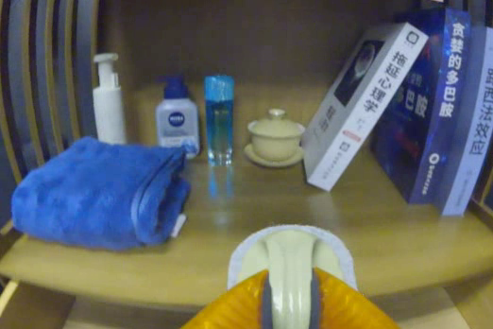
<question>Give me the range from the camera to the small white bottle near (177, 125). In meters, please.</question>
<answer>approximately 0.419 m</answer>
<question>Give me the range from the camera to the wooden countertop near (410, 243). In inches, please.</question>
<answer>approximately 11.3 in</answer>
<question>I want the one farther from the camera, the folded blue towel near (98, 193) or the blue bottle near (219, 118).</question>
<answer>the blue bottle</answer>
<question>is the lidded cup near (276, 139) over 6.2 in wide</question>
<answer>no</answer>
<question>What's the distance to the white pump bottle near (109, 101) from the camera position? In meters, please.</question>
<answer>approximately 0.368 m</answer>
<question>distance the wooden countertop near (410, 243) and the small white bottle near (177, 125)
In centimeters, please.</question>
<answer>approximately 34.9 cm</answer>
